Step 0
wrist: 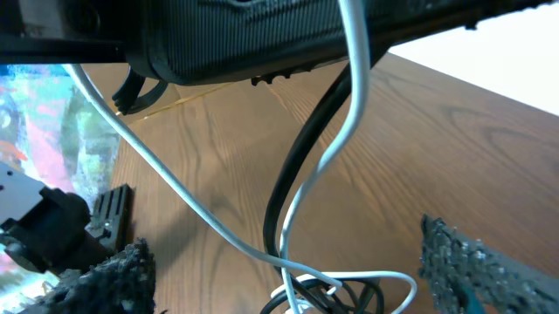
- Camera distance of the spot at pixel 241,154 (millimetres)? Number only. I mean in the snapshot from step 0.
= 596
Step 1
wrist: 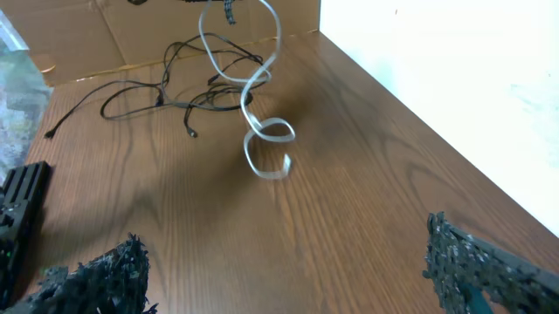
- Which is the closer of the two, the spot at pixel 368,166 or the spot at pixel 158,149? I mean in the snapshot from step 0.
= spot at pixel 368,166
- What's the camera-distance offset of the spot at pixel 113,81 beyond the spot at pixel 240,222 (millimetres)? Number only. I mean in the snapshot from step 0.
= 356
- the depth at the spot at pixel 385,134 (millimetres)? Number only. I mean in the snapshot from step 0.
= 527
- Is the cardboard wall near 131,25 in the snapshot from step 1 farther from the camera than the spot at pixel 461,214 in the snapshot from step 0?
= yes
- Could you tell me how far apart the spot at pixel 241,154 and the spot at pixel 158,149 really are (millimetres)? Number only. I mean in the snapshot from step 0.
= 248
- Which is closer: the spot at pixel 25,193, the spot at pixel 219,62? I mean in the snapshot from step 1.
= spot at pixel 25,193
